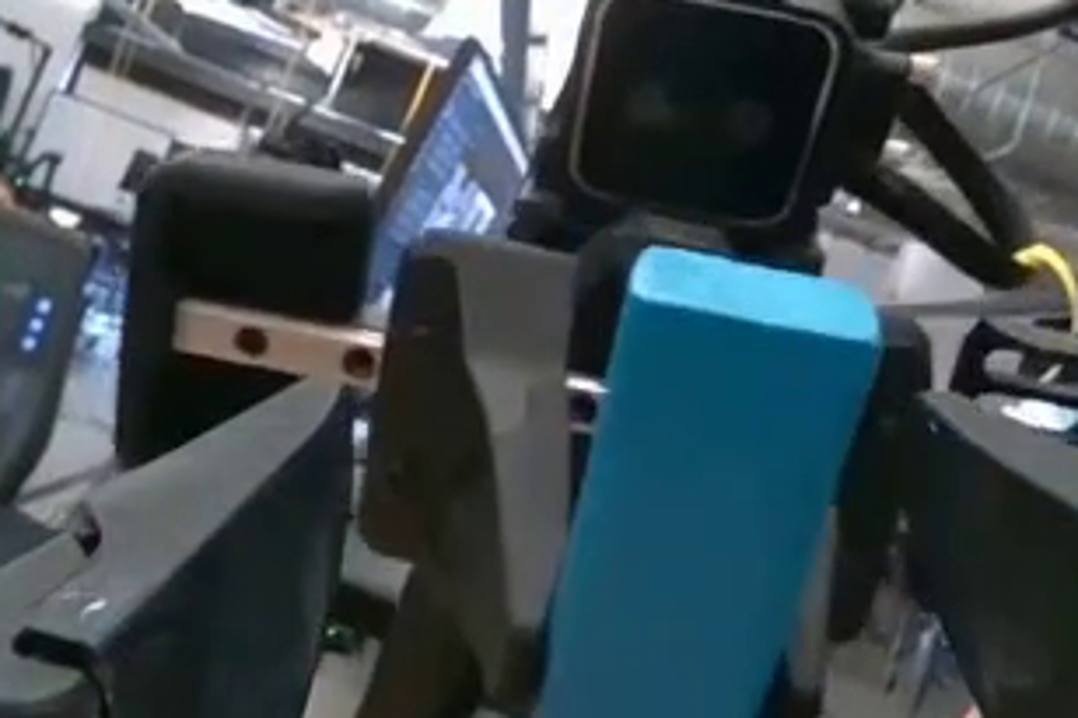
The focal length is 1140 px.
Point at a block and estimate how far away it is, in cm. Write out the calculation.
Location: (694, 534)
Edges: (569, 547), (798, 600)
Apparent size = √((798 - 569)² + (600 - 547)²) = 235 px
Real size ≈ 2.4 cm
Depth = focal length × real size / apparent size = 1140 × 2.4 / 235 = 11.6 cm
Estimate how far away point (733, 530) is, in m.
0.117
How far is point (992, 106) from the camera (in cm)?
413.5
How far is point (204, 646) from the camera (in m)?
0.067
